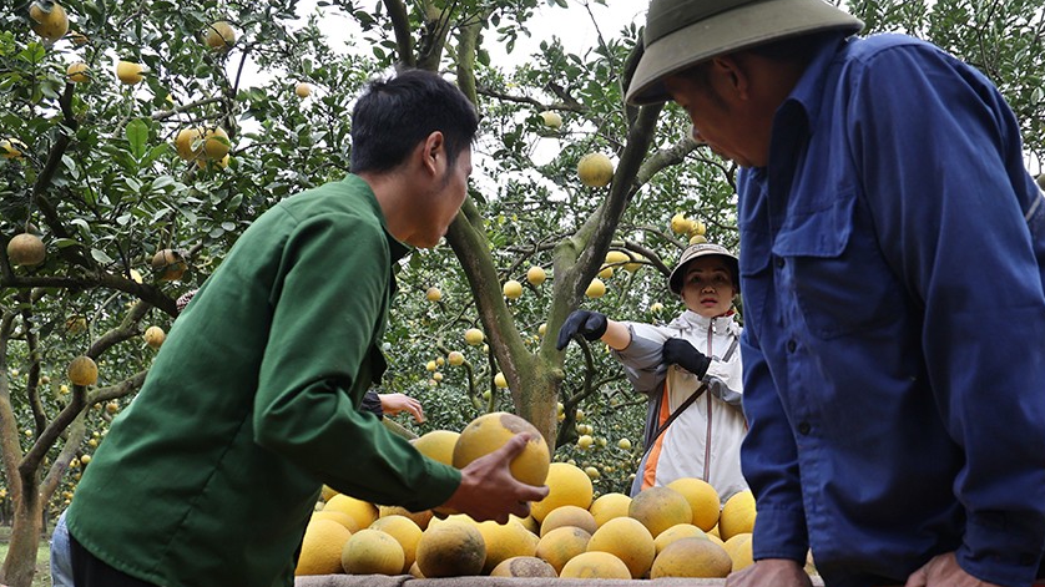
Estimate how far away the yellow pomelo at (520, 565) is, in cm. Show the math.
Opposite edges: (490, 572), (557, 572)
True size ≈ 19.6 cm
Size in the image = 557 - 490 = 67 px
Focal length ≈ 1040 px
Depth = focal length * true size / size in the image = 1040 * 19.6 / 67 = 304.2 cm
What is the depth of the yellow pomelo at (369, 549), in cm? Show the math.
Opposite edges: (340, 555), (405, 555)
True size ≈ 19.4 cm
Size in the image = 405 - 340 = 65 px
Depth = focal length * true size / size in the image = 1040 * 19.4 / 65 = 310.4 cm
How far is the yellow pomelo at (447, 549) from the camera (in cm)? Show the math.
Opposite edges: (416, 550), (486, 550)
True size ≈ 20.2 cm
Size in the image = 486 - 416 = 70 px
Depth = focal length * true size / size in the image = 1040 * 20.2 / 70 = 300.1 cm
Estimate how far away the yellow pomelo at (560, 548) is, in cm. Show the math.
Opposite edges: (542, 559), (582, 529)
True size ≈ 15.5 cm
Size in the image = sqrt((582 - 542)^2 + (559 - 529)^2) = 50 px
Depth = focal length * true size / size in the image = 1040 * 15.5 / 50 = 322.4 cm
